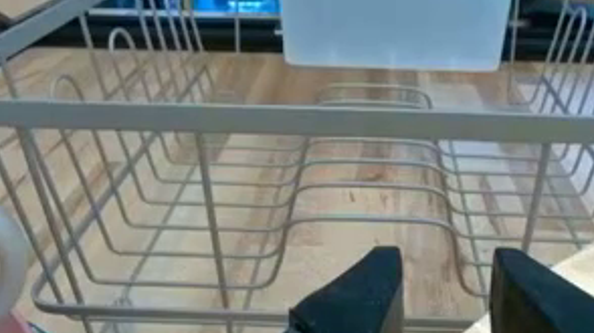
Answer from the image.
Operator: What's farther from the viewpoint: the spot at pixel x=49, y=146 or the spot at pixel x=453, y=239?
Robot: spot at pixel x=49, y=146
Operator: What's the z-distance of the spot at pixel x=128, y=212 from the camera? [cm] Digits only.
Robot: 44.5
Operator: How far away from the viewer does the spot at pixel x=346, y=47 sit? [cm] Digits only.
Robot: 53.7
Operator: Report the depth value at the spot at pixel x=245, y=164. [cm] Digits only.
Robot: 49.6
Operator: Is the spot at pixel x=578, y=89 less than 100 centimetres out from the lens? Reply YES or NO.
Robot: YES
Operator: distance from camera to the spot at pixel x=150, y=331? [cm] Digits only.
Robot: 33.7
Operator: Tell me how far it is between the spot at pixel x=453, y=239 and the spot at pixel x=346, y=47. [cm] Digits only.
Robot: 21.1
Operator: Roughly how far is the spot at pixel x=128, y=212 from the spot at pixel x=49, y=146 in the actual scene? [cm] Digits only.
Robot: 13.4
